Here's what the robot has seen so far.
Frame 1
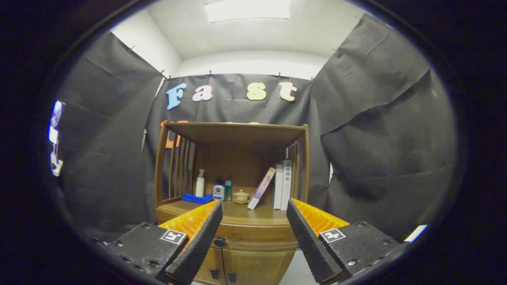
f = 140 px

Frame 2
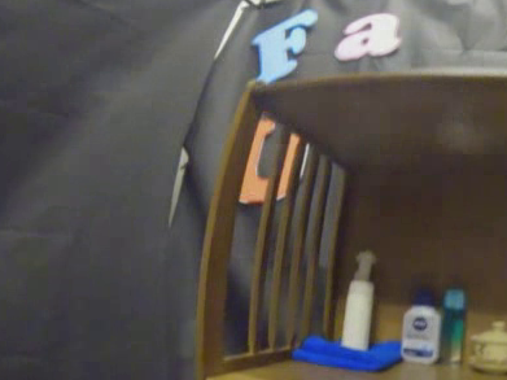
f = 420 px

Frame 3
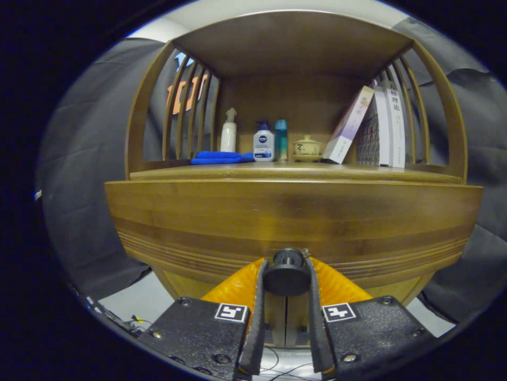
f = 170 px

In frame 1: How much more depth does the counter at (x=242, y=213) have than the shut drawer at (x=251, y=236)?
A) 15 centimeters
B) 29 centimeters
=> A
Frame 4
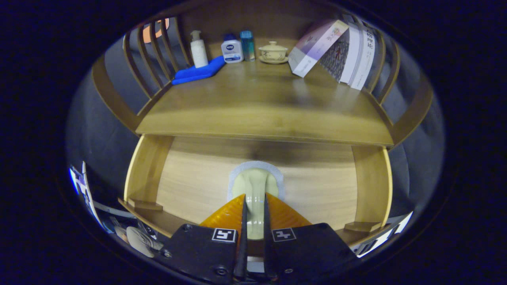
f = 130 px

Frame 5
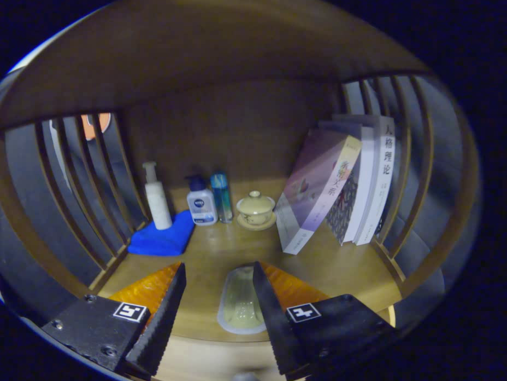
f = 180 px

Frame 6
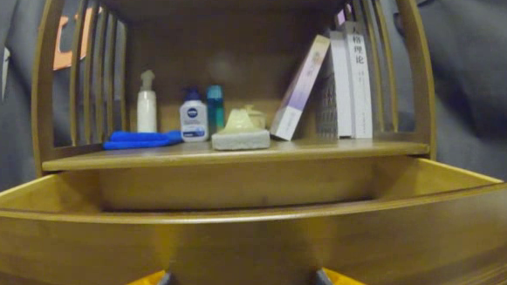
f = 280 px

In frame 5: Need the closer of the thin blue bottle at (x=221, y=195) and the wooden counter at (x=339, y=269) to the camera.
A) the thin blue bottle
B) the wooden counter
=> B
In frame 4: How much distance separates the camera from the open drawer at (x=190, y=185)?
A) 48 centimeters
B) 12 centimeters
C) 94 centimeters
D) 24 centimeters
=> D
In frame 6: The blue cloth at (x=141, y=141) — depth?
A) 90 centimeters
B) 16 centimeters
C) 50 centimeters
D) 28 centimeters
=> C
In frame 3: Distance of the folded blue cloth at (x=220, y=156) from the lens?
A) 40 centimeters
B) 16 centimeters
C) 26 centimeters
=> A
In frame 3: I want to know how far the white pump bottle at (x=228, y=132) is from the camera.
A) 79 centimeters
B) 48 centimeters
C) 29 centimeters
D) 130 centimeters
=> B
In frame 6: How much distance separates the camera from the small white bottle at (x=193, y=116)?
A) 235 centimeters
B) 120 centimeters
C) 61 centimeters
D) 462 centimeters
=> C
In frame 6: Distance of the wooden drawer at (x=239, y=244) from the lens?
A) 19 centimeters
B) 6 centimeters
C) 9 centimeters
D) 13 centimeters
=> D
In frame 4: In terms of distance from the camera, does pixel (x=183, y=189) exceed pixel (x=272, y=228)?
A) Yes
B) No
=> A
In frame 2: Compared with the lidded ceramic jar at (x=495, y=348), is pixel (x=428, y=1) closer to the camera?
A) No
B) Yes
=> A
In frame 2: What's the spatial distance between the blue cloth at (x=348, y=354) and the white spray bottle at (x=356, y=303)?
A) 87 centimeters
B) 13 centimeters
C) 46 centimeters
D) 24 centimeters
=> B
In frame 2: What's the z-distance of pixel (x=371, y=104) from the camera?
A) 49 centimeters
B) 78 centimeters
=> A
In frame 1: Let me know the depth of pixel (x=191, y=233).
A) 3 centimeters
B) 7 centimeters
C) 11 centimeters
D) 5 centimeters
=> B
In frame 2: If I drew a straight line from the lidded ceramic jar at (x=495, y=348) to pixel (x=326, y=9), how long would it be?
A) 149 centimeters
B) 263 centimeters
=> A
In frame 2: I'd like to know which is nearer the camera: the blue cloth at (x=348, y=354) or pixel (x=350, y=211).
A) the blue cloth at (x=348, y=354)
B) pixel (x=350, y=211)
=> A
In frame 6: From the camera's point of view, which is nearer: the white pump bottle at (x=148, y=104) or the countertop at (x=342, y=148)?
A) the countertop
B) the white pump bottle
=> A
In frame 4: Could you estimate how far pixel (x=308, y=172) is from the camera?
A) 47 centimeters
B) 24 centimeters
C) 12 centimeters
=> B
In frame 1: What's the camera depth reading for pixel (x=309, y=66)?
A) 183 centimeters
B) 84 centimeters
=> A
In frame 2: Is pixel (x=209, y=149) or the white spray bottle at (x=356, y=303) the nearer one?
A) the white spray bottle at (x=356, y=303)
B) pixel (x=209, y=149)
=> A
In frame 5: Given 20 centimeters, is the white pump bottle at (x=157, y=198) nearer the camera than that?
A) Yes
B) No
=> B
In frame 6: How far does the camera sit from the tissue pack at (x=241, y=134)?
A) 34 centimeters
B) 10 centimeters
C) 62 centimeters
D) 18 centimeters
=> A
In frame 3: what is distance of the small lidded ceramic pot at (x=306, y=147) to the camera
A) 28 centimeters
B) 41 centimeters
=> B
